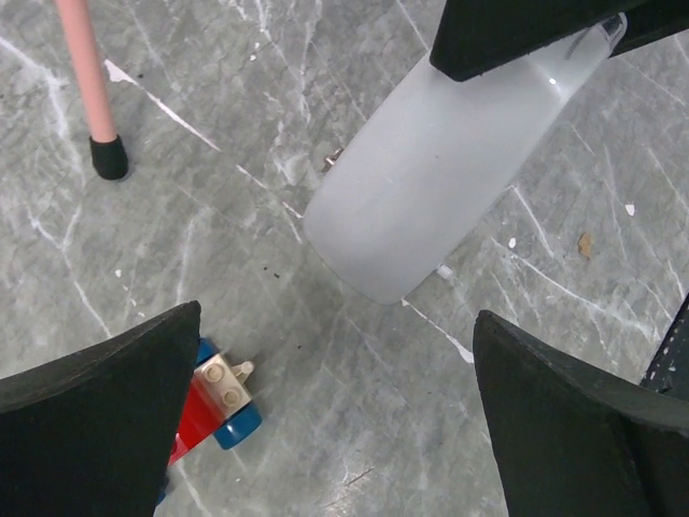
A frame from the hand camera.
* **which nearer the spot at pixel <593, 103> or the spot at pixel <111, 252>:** the spot at pixel <111, 252>
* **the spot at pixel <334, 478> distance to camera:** 280 millimeters
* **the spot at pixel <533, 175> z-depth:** 345 millimeters
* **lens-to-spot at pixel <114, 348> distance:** 104 millimeters
